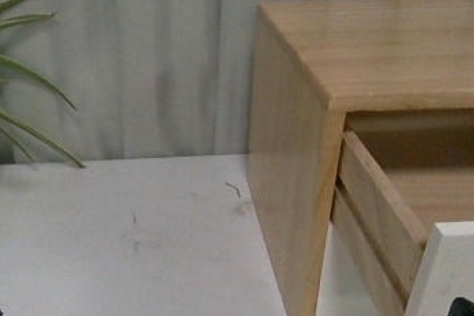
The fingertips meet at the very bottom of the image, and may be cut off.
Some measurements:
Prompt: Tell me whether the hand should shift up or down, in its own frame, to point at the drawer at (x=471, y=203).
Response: down

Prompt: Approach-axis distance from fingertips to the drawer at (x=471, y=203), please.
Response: around 9 inches

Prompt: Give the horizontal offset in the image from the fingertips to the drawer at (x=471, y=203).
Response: right by 8 inches

